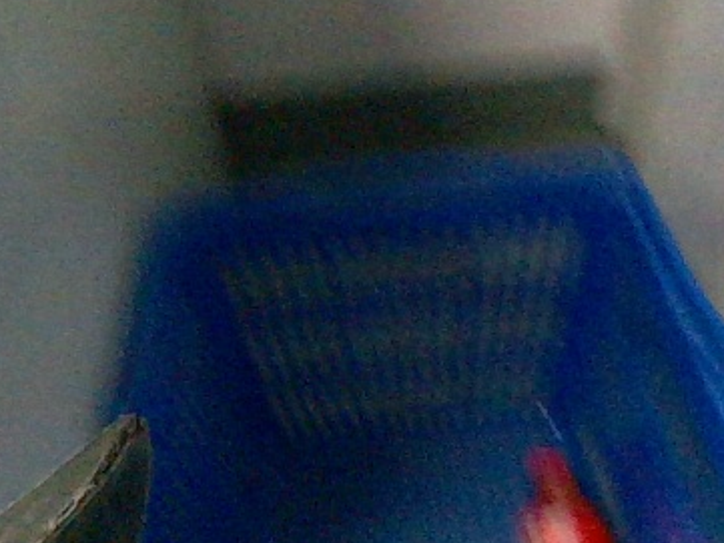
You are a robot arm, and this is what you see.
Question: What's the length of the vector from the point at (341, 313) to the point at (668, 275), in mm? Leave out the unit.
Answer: 234

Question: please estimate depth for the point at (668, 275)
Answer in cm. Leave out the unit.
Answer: 40.7

